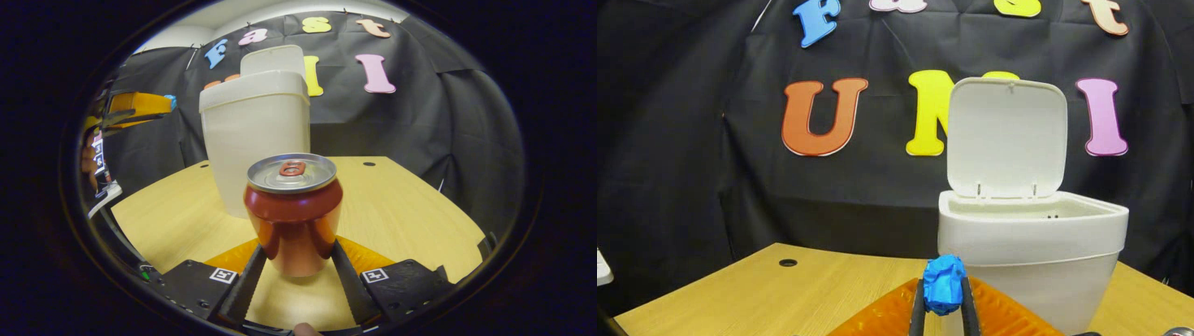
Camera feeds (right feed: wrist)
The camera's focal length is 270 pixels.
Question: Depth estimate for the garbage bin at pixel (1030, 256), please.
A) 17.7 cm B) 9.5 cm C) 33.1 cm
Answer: A) 17.7 cm

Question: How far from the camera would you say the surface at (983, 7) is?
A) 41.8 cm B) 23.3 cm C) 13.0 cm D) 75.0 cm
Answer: D) 75.0 cm

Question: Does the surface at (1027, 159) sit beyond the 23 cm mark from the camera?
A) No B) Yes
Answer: B) Yes

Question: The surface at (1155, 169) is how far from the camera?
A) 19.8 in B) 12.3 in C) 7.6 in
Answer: A) 19.8 in

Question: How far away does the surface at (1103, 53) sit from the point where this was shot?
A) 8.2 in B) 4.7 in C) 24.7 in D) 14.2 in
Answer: C) 24.7 in

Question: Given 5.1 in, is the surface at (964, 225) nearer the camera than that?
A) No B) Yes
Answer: A) No

